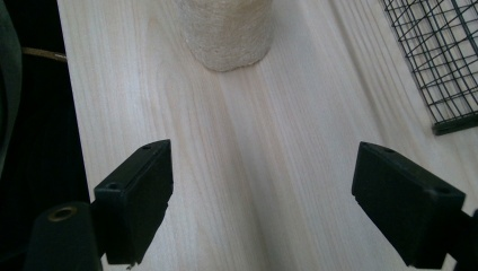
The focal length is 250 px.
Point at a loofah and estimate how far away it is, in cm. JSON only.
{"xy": [226, 25], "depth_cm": 13.3}
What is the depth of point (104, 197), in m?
0.062
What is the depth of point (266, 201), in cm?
16.3
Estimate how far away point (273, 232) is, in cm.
16.0
